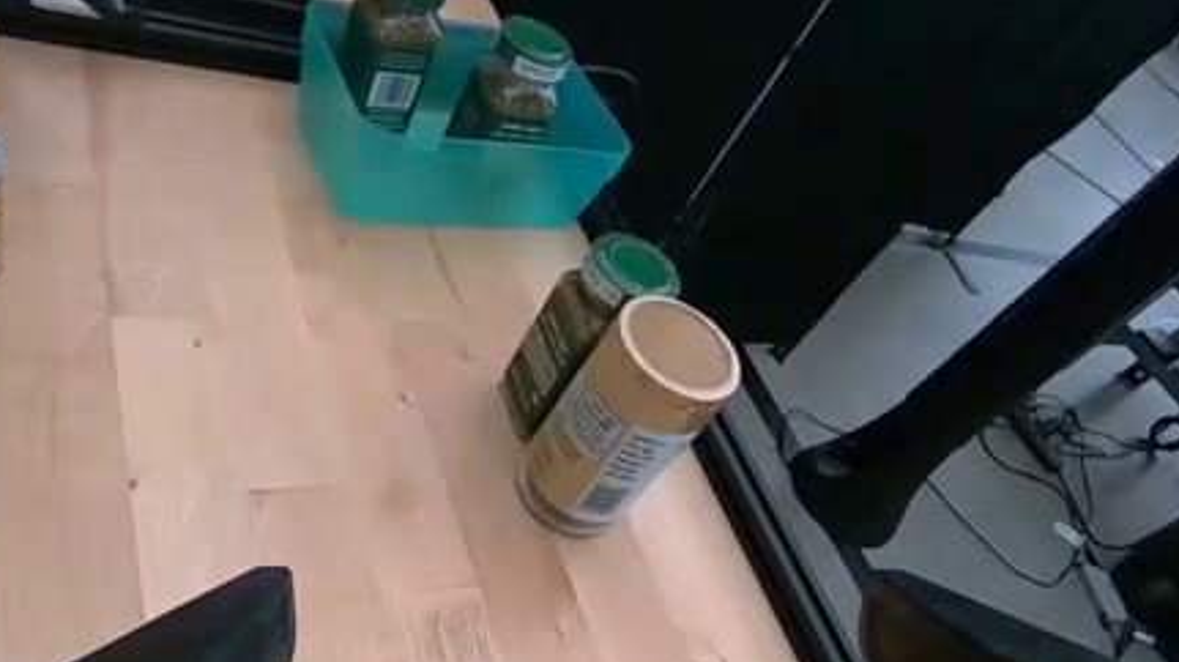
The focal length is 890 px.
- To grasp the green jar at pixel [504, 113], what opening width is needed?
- 2.0 inches
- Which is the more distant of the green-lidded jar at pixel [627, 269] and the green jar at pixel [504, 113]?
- the green jar
